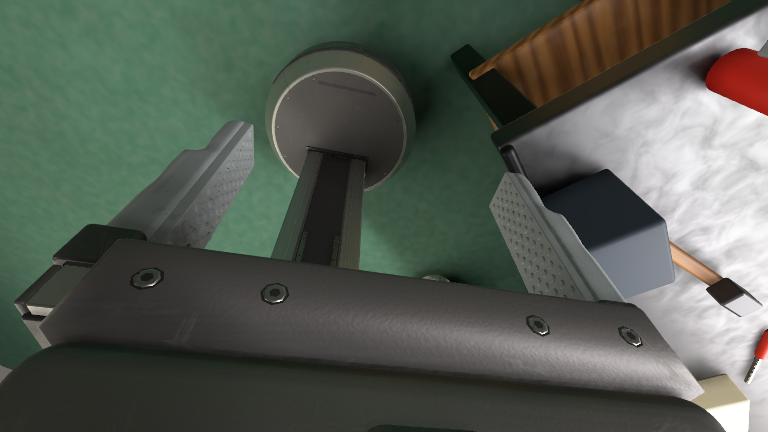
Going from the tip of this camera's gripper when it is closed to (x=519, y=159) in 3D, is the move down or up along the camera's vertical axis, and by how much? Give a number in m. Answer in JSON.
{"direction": "up", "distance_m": 0.075}

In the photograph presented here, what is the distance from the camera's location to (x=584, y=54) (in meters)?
0.948

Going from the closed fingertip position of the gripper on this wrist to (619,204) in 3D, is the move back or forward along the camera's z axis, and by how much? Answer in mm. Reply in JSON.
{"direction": "forward", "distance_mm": 388}

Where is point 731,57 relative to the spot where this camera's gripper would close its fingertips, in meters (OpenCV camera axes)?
(0.503, -0.208, 0.334)

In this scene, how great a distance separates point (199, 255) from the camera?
0.203ft

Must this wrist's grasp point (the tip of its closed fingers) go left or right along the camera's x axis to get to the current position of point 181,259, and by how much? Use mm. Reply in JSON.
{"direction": "left", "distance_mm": 35}

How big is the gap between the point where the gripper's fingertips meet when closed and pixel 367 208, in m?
1.557

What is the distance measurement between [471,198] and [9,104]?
2.016m

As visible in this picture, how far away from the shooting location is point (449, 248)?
1.883 metres

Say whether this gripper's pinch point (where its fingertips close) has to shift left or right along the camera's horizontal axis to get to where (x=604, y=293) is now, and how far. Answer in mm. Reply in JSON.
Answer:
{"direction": "right", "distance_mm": 65}

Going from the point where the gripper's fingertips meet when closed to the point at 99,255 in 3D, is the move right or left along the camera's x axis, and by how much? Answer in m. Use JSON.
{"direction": "left", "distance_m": 0.057}

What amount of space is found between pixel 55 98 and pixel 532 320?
6.323ft

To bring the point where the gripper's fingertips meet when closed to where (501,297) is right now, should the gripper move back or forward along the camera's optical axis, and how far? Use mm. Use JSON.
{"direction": "back", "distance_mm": 81}

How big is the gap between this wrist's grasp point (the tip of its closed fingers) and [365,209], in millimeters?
1561

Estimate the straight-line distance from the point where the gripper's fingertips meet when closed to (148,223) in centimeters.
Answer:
9.2

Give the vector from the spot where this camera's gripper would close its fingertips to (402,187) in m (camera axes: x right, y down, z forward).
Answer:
(0.091, -0.117, 1.482)

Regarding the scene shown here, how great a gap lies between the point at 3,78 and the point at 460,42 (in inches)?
69.45

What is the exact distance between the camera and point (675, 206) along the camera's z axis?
2.182 ft

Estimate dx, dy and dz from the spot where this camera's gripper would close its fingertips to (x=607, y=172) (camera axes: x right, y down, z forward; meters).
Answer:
(0.398, -0.056, 0.445)

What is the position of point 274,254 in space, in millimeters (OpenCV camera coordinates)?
(-257, 90, 787)
